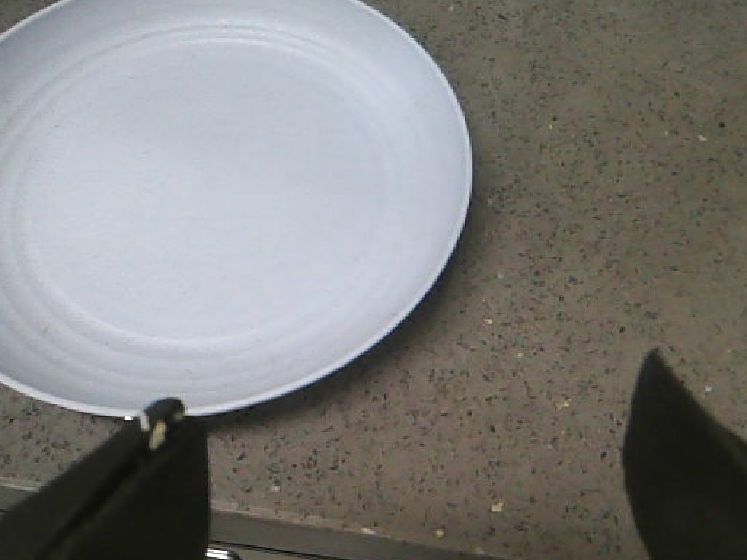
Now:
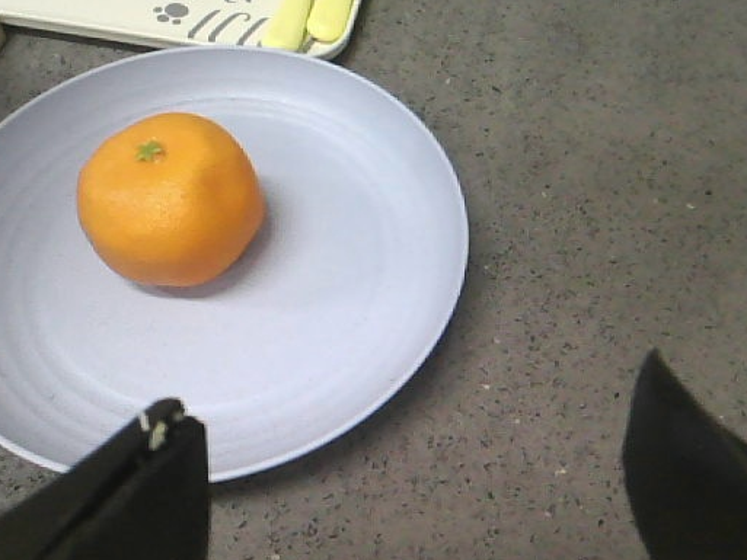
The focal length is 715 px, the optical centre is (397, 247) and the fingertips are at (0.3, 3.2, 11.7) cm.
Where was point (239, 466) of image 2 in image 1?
[237, 398]
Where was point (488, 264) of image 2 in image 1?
[492, 197]
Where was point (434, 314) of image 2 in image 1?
[436, 248]
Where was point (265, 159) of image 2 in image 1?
[260, 88]
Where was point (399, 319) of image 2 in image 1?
[400, 254]
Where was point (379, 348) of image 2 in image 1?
[379, 283]
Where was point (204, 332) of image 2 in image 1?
[199, 265]
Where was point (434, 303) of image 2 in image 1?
[436, 237]
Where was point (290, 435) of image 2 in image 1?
[289, 369]
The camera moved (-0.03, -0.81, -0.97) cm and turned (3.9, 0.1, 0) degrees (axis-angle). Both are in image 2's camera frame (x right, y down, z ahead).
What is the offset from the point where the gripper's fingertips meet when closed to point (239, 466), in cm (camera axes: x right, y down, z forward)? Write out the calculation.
In image 1: (237, 398)
Lens distortion: small, but the point shifts too little to triangulate reliably
Depth by eye ≈ 25.2 cm
Right of the camera = (x − centre x) × depth / focal length = (239 − 397) × 25.2 / 715 = -5.6 cm
Down from the camera = (y − centre y) × depth / focal length = (466 − 247) × 25.2 / 715 = 7.7 cm
From the fingertips = (right, down, depth) − fingertips = (-5.6, 7.7, 25.2) − (0.3, 3.2, 11.7) = (-5.9, 4.5, 13.5) cm
Between the fingers? no
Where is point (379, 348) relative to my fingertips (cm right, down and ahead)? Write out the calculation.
In image 1: (379, 283)
Lens distortion: small
Without the rotation = (379, 283) rotated by (-3.9, -0.1, 0) degrees = (378, 332)
Shift in y = 332 − 348 = -16 px
Pixels from centre = 332 − 247 = 85 px
Depth = (focal length × move down − pixels from centre × move ahead) / shift = (715 × (-0.81) − 85 × (-0.97)) / (-16) = (-579.15 − (-82.45)) / (-16) = -496.7 / (-16) = 31.0 cm
Right of the camera = (x − centre x) × depth / focal length = (379 − 397) × 31.0 / 715 = -0.8 cm
Down from the camera = (y − centre y) × depth / focal length = (348 − 247) × 31.0 / 715 = 4.4 cm
From the fingertips = (right, down, depth) − fingertips = (-0.8, 4.4, 31.0) − (0.3, 3.2, 11.7) = (-1.1, 1.2, 19.3) cm
Between the fingers? no
